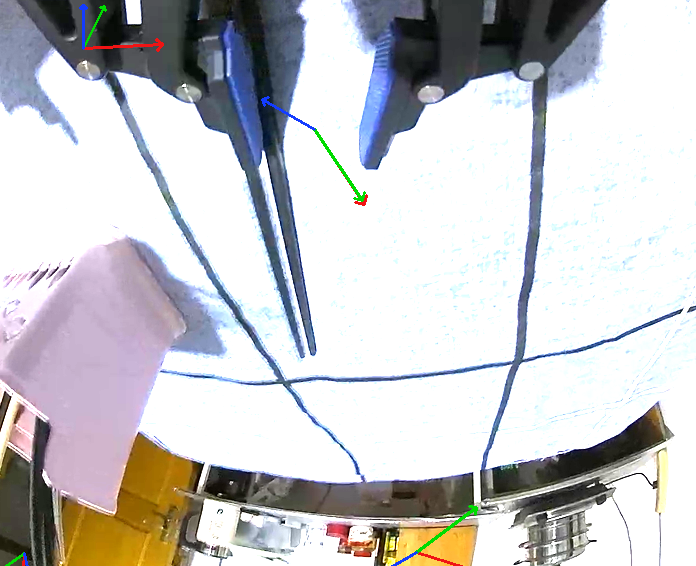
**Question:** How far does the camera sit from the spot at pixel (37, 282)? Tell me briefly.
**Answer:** Estimated at 0.137 m.

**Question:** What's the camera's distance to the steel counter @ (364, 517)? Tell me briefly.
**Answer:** Roughly 0.902 m from the viewpoint.

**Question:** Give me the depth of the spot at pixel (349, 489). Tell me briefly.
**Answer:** 1.302 m, roughly.

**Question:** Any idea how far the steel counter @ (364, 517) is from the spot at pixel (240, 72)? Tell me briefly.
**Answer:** Around 1.156 m.

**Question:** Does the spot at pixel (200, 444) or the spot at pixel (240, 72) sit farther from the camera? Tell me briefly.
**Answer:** Looks like the spot at pixel (200, 444).

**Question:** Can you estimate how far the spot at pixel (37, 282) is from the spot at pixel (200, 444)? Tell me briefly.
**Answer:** Around 0.381 m, point to point.

